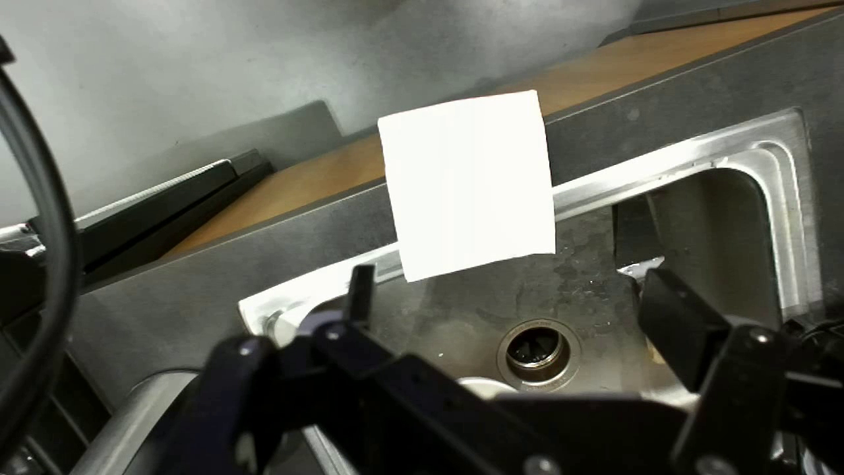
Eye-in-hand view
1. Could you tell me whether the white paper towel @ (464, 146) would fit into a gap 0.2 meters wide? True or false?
true
